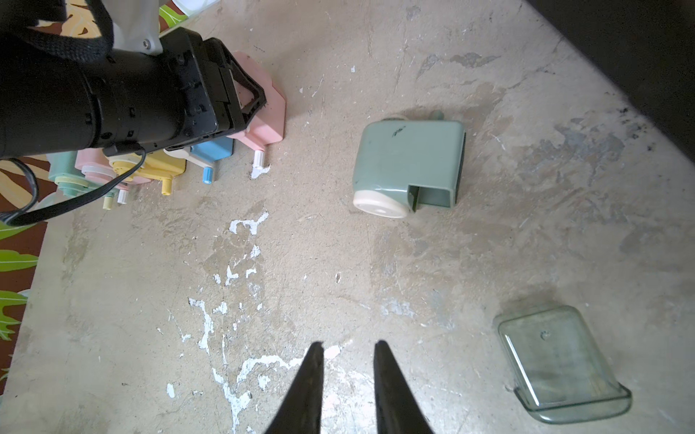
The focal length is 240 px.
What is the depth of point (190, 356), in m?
0.296
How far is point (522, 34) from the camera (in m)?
0.223
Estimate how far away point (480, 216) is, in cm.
20.7
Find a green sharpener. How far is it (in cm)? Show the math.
Pixel: (409, 163)
Edges: (356, 160), (460, 168)
Size in the image = √((460 − 356)² + (168 − 160)²) = 104 px
True size ≈ 7.9 cm
Depth = focal length × true size ÷ size in the image = 240 × 7.9 ÷ 104 = 18.2 cm
